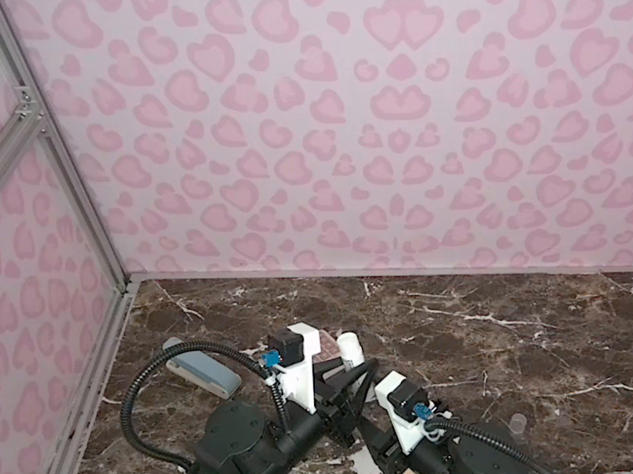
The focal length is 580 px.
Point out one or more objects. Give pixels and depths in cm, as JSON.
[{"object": "white glue stick", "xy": [351, 352], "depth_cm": 66.4}, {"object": "grey blue stapler", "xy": [204, 369], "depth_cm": 102.7}]
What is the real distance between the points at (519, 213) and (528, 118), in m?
0.207
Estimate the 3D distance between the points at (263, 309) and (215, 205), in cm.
22.5
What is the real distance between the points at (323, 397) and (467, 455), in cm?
16.7
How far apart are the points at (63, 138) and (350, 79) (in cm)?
50.8
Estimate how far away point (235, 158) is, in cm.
105.7
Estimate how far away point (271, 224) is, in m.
1.170
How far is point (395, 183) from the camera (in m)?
1.106
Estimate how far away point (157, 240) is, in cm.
120.5
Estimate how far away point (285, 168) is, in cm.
107.7
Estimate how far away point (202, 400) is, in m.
1.039
